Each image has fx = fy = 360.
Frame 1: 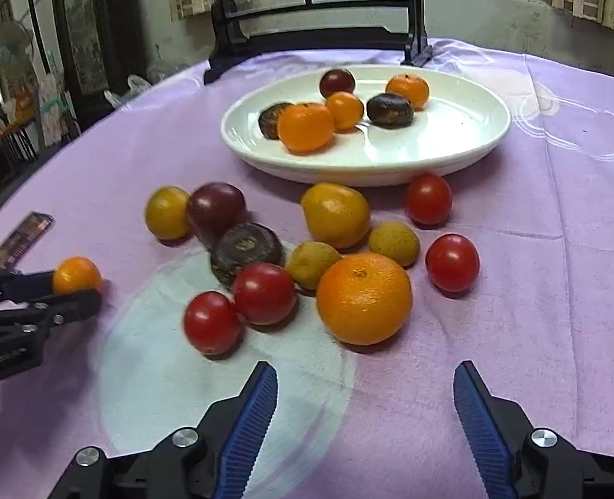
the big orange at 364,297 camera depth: 5.7 inches
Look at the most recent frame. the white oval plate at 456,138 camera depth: 11.1 inches
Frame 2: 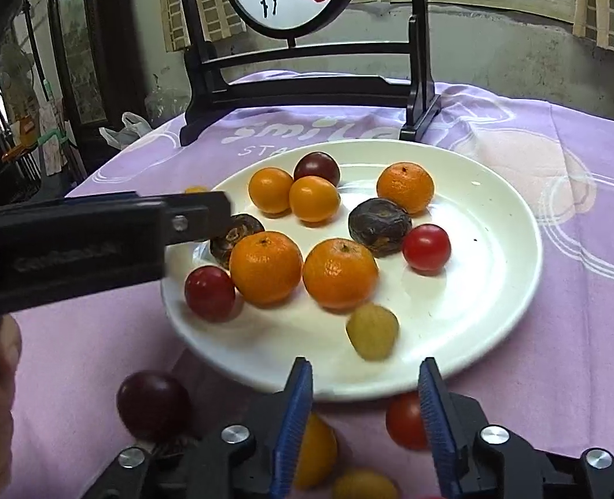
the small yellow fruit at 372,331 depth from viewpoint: 6.8 inches
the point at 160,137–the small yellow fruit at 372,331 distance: 20.4 inches
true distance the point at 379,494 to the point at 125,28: 69.3 inches
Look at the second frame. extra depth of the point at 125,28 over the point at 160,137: 26.2 inches
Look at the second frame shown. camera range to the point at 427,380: 3.9 inches
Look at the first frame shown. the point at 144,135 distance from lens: 16.5 inches
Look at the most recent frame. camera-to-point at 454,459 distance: 2.5 inches
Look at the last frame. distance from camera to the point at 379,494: 4.7 inches
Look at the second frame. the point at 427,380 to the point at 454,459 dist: 1.4 inches
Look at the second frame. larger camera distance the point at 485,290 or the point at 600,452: The point at 485,290
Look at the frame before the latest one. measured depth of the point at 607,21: 19.4 inches
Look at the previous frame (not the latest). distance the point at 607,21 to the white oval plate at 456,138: 30.1 inches
